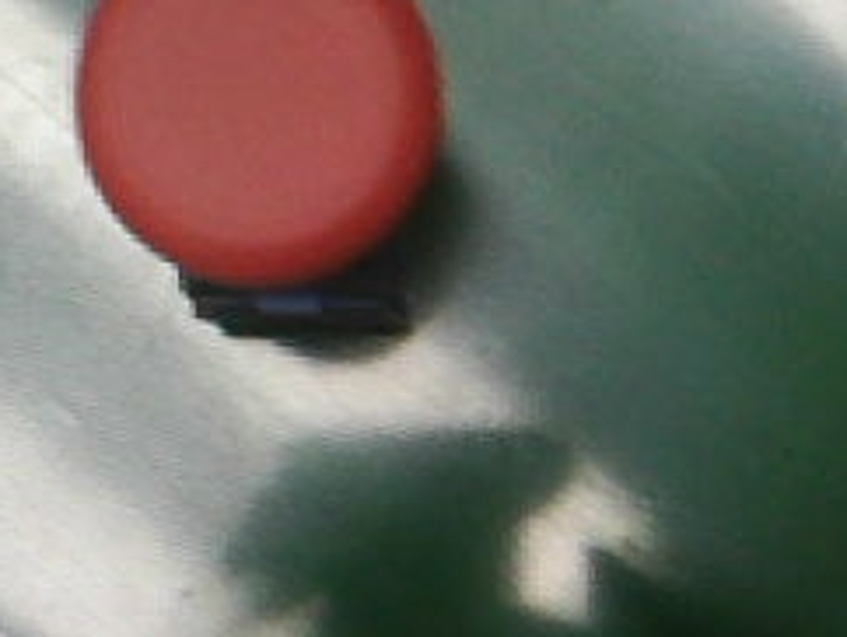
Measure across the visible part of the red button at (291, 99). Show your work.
Real span ≈ 3.7 cm
Endpoints: (78, 99), (439, 99)
Span in pixels = 439 - 78 = 361 px
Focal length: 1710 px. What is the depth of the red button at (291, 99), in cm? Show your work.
Distance = focal length · real span / span in pixels = 1710 · 3.7 / 361 = 17.5 cm
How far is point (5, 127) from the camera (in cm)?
24.5
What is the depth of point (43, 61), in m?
0.245
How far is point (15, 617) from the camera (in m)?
0.242
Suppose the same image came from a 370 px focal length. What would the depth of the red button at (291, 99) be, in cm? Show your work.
Distance = focal length · real span / span in pixels = 370 · 3.7 / 361 = 3.8 cm
